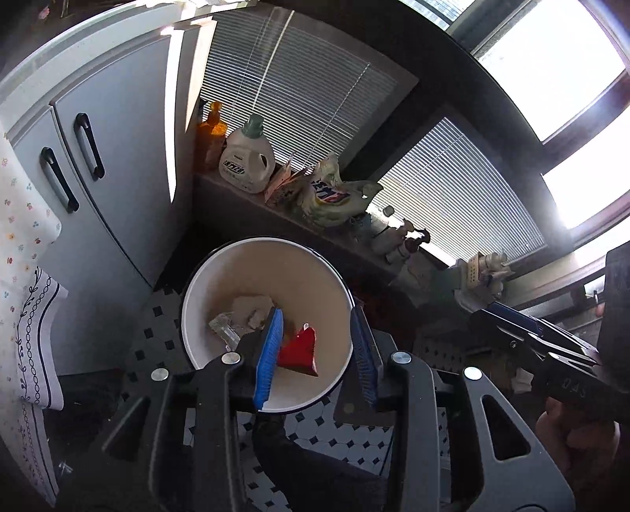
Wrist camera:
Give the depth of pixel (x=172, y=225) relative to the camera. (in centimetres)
69.8 centimetres.
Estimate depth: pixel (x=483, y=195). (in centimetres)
Somewhere near 59.9 centimetres.
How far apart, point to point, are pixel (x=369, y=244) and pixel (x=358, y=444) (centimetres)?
The distance is about 90.9 centimetres.
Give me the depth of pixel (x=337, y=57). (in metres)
That's 0.402 metres.
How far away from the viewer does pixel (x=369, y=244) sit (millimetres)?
Estimated at 806 millimetres.
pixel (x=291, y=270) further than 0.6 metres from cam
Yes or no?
no
